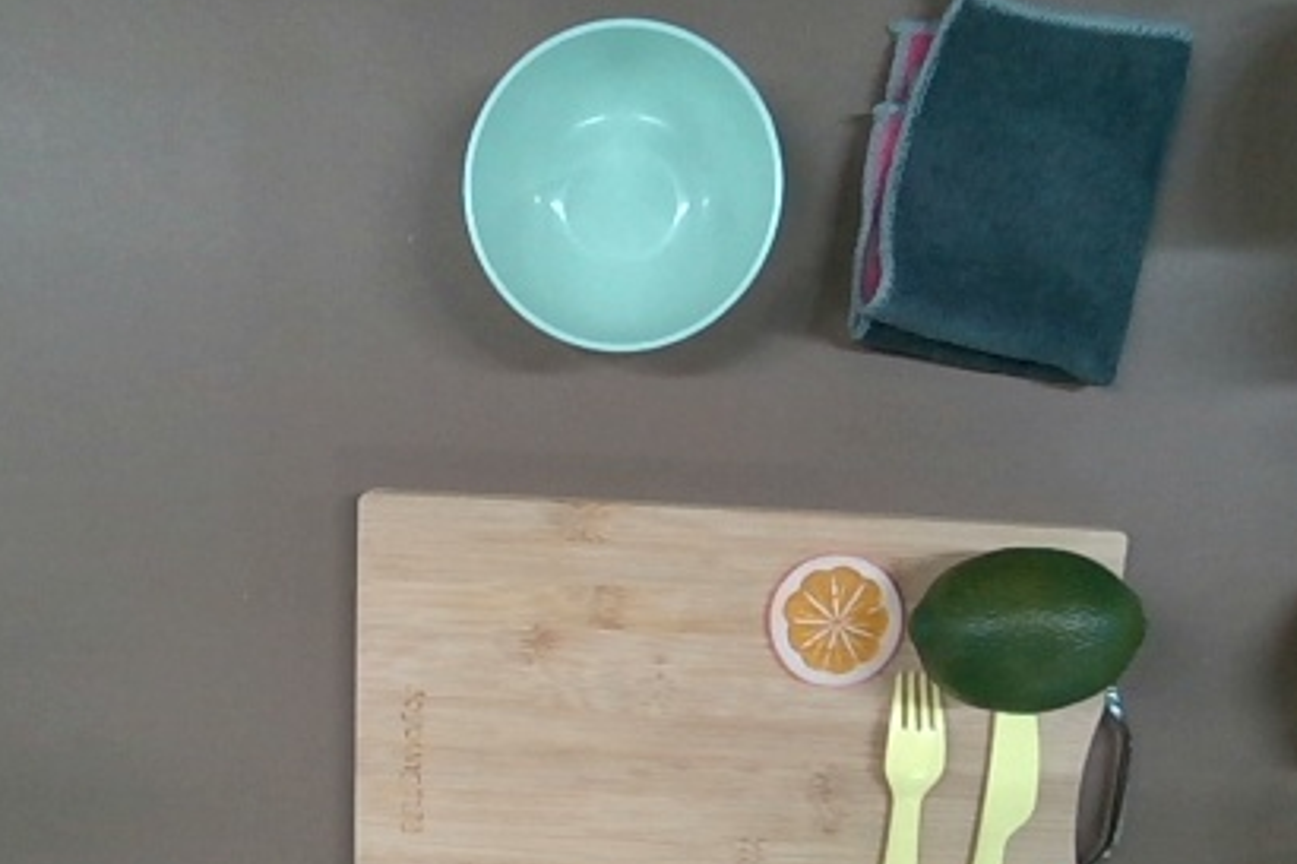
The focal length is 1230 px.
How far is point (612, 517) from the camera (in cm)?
52.6
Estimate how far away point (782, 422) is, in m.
0.525
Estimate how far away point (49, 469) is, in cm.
54.6
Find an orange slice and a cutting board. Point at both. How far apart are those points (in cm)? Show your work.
Orange slice: at (833, 615), depth ≈ 52.5 cm
Cutting board: at (615, 814), depth ≈ 55.4 cm
Offset across the image ≈ 12.9 cm
Depth offset = 55.4 - 52.5 = 2.9 cm
Total distance = √(offset across the image² + depth offset²) = √(12.9² + 2.9²) = 13.2 cm
